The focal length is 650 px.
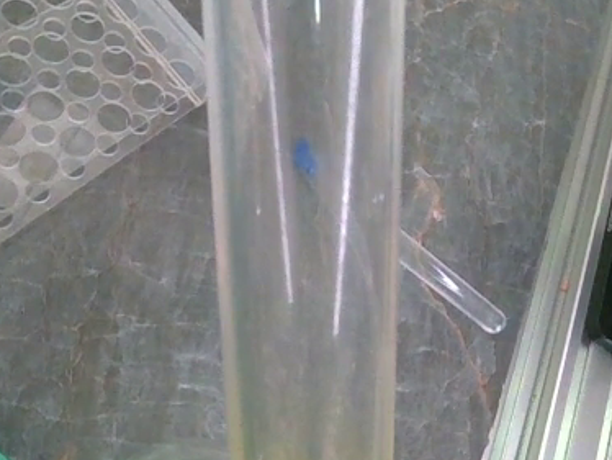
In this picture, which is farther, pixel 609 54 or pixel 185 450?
pixel 609 54

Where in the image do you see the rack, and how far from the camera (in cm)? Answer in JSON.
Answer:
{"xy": [20, 84], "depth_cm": 28.9}

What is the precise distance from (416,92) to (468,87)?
42mm

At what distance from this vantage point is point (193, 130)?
324 mm

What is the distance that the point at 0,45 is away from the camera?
11.16 inches

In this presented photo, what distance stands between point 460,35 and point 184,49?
0.202 m

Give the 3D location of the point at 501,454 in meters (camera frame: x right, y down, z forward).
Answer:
(0.106, 0.121, 0.339)

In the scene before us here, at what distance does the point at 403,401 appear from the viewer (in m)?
0.324

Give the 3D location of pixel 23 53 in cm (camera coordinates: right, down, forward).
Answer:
(-12.5, -7.8, 29.1)

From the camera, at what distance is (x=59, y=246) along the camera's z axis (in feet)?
0.918

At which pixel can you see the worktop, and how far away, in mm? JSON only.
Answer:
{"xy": [125, 321], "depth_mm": 281}

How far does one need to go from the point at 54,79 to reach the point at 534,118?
29.6 centimetres

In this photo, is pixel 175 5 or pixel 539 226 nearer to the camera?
pixel 175 5

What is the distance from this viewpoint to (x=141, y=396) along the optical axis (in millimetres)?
274

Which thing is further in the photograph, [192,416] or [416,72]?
[416,72]

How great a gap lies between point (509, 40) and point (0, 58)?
0.318 m

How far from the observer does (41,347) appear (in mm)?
264

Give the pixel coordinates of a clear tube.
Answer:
(297, 207)

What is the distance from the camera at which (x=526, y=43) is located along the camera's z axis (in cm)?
44.9

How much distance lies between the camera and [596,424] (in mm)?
372
